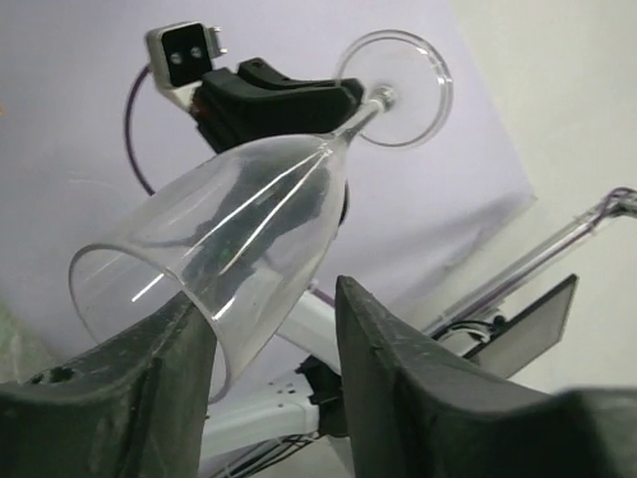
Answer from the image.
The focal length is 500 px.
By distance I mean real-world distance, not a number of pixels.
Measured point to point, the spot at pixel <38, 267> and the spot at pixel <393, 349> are 0.80 m apart.
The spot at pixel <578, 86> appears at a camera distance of 1.00 m.
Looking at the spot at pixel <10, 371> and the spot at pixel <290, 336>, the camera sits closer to the spot at pixel <290, 336>.
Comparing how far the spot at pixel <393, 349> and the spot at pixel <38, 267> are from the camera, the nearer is the spot at pixel <393, 349>.
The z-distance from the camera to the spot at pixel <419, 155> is 0.92 m.
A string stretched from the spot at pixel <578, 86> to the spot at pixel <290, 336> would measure 0.83 m.
